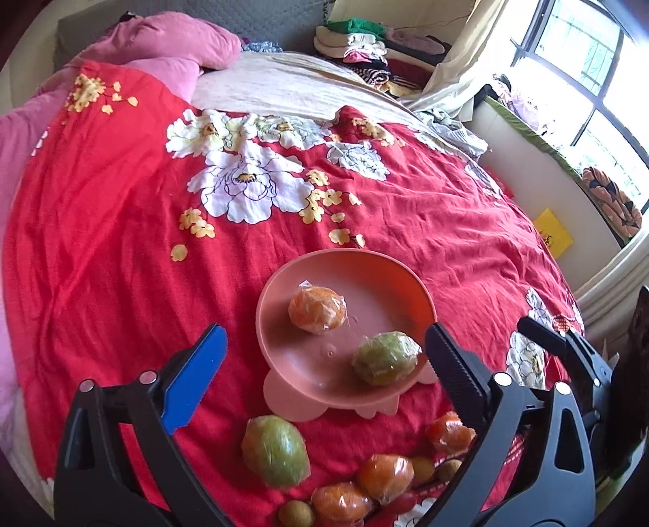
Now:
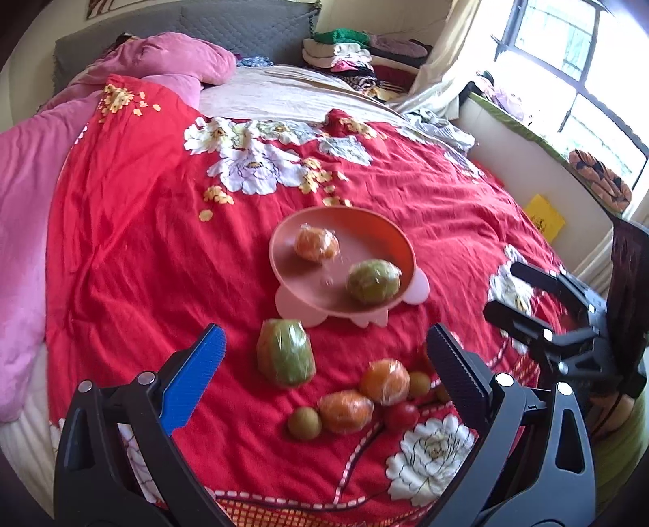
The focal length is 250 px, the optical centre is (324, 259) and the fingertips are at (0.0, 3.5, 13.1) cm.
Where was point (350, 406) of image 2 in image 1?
[347, 507]
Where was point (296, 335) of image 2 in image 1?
[288, 446]
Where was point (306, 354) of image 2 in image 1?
[301, 462]
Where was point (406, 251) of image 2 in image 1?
[426, 312]
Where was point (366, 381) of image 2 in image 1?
[366, 477]
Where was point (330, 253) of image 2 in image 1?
[335, 324]
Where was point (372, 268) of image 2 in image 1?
[387, 349]
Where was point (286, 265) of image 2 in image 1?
[277, 336]
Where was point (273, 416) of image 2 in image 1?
[263, 510]
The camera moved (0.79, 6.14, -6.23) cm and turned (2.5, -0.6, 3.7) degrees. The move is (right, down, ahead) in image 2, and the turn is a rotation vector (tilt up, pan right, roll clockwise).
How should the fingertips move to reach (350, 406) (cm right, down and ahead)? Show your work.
Match in image 1: (347, 507)
Lens distortion: too large to triangulate
Depth ≈ 15.7 cm
Right of the camera ≈ 1.9 cm
Down from the camera ≈ 10.5 cm
From the fingertips = (right, down, depth) - fingertips = (1.9, 10.5, 15.7) - (0.0, 3.5, 13.1) = (1.9, 7.0, 2.6) cm
Would the fingertips close on that exact spot? no
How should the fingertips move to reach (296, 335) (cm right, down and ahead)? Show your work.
Match in image 1: (288, 446)
Lens distortion: too large to triangulate
Depth ≈ 17.4 cm
Right of the camera ≈ -2.0 cm
Down from the camera ≈ 5.5 cm
From the fingertips = (right, down, depth) - fingertips = (-2.0, 5.5, 17.4) - (0.0, 3.5, 13.1) = (-2.0, 2.0, 4.3) cm
Would the fingertips close on that exact spot? no
